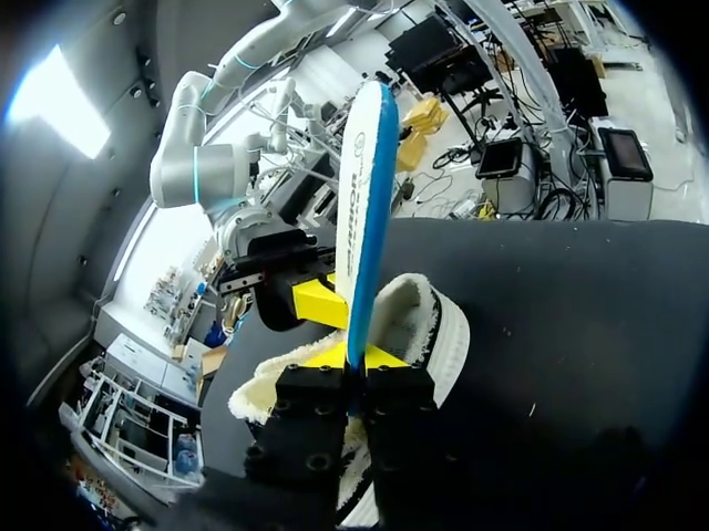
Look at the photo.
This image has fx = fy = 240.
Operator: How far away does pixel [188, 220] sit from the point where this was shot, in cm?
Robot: ~371 centimeters
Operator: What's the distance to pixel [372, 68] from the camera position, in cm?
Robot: ~462 centimeters
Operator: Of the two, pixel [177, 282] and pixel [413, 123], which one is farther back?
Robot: pixel [177, 282]
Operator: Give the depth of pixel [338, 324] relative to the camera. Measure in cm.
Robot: ~14 centimeters
